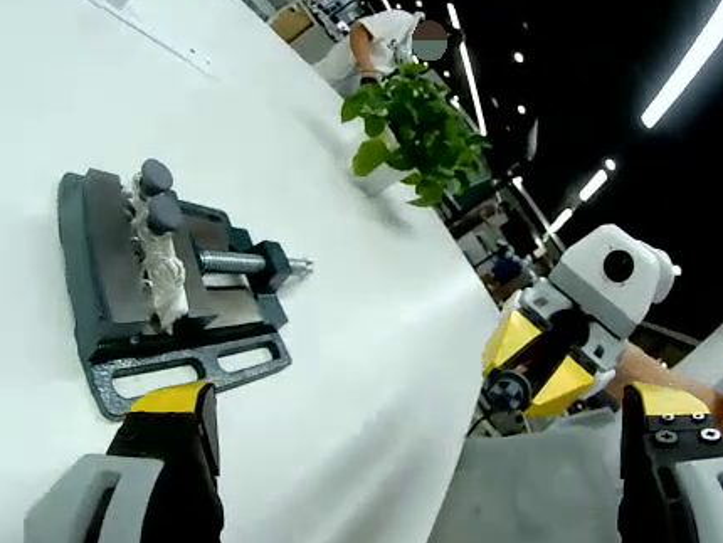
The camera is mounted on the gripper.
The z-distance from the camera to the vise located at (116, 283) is 0.122 m.
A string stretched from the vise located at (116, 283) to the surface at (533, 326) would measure 0.197 m.
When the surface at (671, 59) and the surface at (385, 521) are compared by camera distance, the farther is the surface at (671, 59).
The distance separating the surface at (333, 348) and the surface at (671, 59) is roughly 3.461 m.
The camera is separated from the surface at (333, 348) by 0.323 m.
